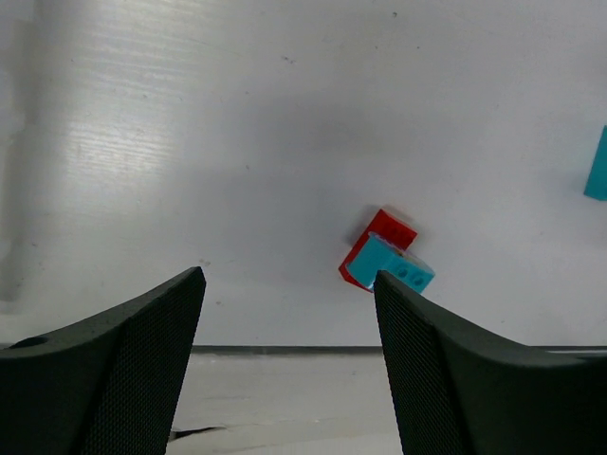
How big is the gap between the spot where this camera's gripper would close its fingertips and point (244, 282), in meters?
0.166

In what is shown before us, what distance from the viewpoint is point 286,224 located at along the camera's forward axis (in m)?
0.293

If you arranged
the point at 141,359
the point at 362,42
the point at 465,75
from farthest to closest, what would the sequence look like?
the point at 465,75 → the point at 362,42 → the point at 141,359

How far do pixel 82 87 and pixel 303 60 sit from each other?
0.140m

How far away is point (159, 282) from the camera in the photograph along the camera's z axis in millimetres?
292

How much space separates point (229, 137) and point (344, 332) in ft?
0.681

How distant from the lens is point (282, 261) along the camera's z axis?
0.306 m

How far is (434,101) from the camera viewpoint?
274mm

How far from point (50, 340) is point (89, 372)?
12 millimetres

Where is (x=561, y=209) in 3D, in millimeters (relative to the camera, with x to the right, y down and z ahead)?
(241, -19, 341)

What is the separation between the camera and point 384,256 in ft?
0.855

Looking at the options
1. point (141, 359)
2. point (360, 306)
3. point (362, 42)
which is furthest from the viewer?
point (360, 306)

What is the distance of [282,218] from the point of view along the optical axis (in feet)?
0.951

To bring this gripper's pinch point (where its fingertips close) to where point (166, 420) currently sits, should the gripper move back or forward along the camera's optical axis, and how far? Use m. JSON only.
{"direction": "back", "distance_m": 0.037}

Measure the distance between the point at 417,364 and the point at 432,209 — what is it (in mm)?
240

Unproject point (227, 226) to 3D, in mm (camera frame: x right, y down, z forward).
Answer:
(-57, -3, 284)

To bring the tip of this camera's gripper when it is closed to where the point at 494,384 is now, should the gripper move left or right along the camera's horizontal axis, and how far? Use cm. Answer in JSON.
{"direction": "right", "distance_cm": 3.5}

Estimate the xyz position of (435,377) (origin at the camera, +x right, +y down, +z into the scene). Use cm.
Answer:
(2.9, 3.2, 8.0)

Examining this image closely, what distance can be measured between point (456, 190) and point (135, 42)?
0.259 meters

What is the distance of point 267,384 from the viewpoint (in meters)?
0.355

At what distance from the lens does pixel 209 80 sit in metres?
0.239

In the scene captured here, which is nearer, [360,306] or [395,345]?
[395,345]

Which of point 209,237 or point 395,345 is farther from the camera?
point 209,237

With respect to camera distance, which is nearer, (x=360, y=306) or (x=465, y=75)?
(x=465, y=75)

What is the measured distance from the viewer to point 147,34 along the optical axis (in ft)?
0.727

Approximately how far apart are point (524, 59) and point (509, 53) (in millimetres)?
14

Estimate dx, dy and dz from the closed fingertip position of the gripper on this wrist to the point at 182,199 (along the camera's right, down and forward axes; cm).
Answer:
(-8.1, -4.0, 11.9)
